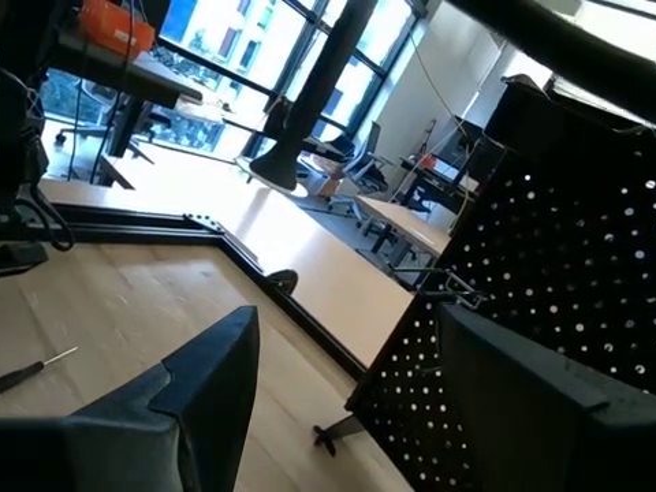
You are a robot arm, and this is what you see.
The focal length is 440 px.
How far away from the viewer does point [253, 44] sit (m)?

Roughly 3.86 m.

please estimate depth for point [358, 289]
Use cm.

Roughly 103 cm.

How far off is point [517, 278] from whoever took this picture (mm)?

Roughly 430 mm.

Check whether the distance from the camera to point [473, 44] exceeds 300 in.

No.

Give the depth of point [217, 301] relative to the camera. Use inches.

Roughly 25 in.

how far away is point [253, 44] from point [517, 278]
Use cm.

Roughly 396 cm.

